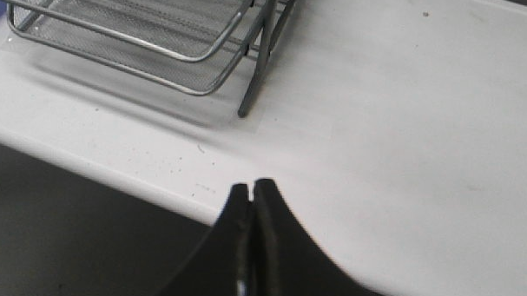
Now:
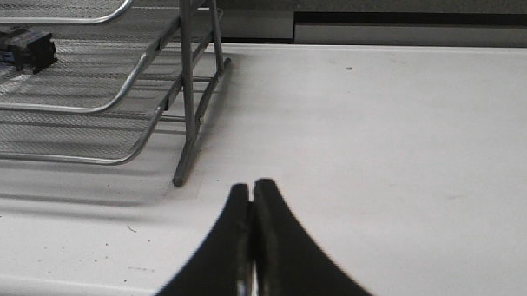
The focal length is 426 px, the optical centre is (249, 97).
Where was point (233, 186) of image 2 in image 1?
[287, 128]
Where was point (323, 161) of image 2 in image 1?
[371, 121]
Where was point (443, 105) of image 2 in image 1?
[502, 84]
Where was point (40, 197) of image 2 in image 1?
[128, 98]
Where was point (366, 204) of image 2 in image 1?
[397, 175]
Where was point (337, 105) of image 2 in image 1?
[400, 59]
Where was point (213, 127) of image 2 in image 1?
[280, 58]
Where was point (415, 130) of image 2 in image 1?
[465, 108]
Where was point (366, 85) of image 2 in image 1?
[436, 41]
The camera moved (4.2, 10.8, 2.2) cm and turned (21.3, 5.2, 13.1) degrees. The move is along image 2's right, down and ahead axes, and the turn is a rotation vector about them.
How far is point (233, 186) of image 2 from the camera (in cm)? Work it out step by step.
Same point in image 1: (287, 128)
Lens distortion: small
Without the rotation = (287, 128) rotated by (-21.3, -5.2, -13.1) degrees = (276, 292)
Shift in y = 292 - 186 = 106 px
Pixels from centre = 292 - 97 = 195 px
Depth = (focal length × move down - pixels from centre × move ahead) / shift = (426 × 10.8 - 195 × 2.2) / 106 = (4600.8 - 429) / 106 = 4171.8 / 106 = 39.4 cm
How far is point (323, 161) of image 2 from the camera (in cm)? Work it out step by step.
Same point in image 1: (371, 121)
Lens distortion: small
Without the rotation = (371, 121) rotated by (-21.3, -5.2, -13.1) degrees = (360, 260)
Shift in y = 260 - 161 = 99 px
Pixels from centre = 260 - 97 = 163 px
Depth = (focal length × move down - pixels from centre × move ahead) / shift = (426 × 10.8 - 163 × 2.2) / 99 = (4600.8 - 358.6) / 99 = 4242.2 / 99 = 42.9 cm
